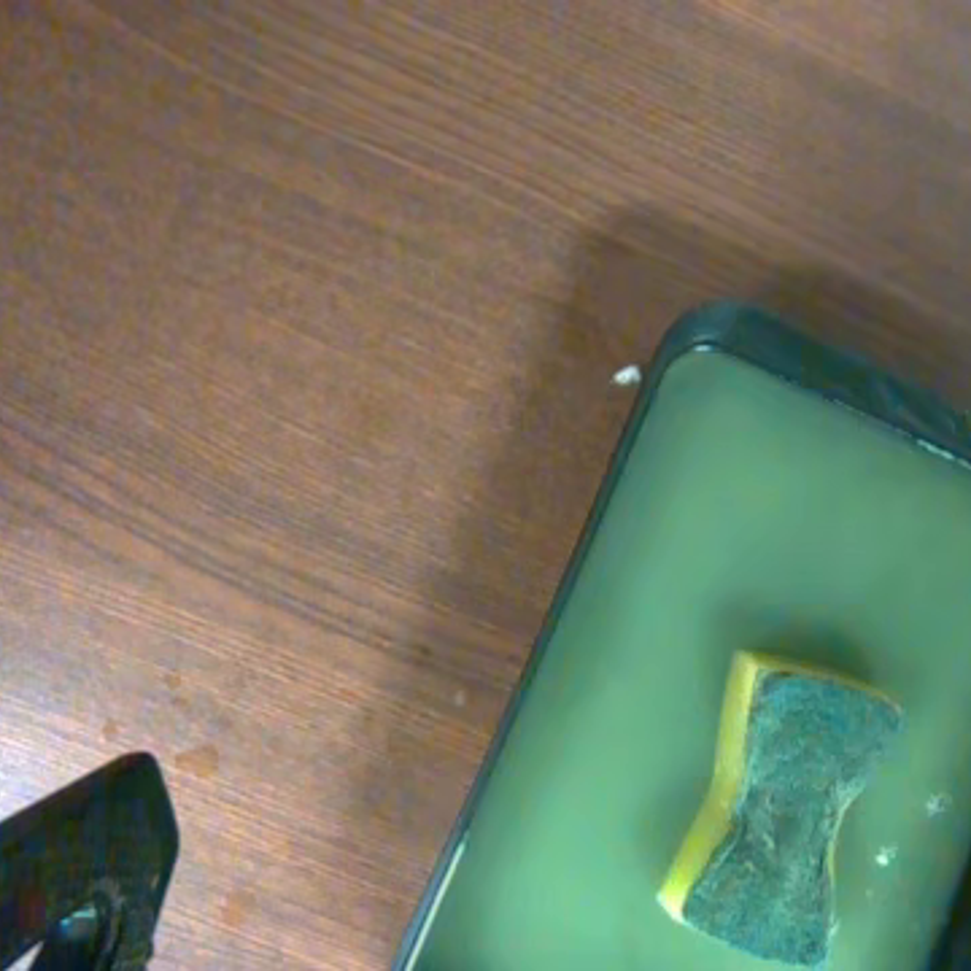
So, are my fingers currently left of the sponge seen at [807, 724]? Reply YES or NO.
YES
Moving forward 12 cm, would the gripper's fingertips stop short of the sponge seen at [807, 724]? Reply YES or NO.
YES
